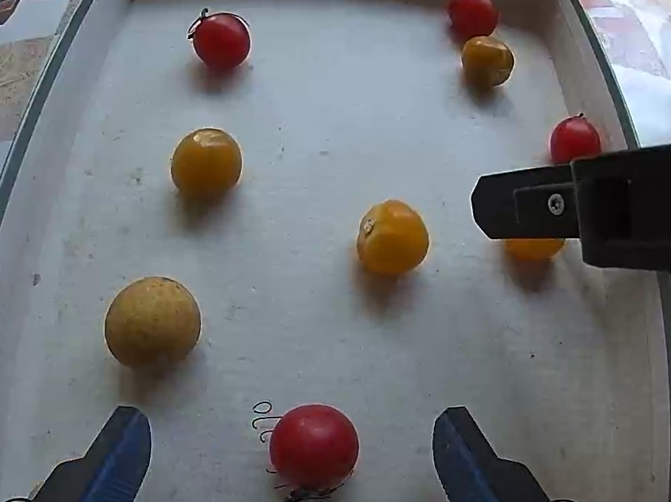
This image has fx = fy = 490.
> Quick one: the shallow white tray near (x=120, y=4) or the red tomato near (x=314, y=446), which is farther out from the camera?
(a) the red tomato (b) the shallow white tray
b
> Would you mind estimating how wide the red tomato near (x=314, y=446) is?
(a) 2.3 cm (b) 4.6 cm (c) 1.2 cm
a
